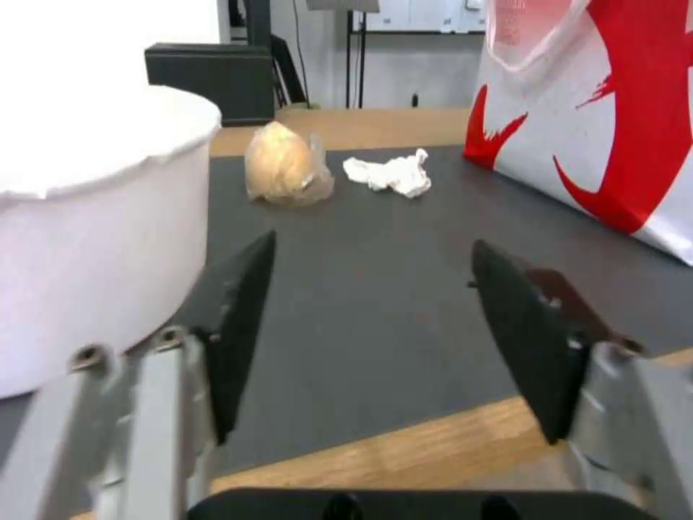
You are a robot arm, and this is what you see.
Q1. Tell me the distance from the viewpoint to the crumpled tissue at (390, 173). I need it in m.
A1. The crumpled tissue at (390, 173) sits about 0.419m away.

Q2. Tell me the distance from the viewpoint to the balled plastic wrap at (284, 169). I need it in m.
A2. The balled plastic wrap at (284, 169) sits about 0.374m away.

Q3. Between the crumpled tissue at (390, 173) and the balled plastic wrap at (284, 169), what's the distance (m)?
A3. Estimated: 0.126m.

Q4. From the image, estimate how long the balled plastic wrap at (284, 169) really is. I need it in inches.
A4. Approximately 3.7in.

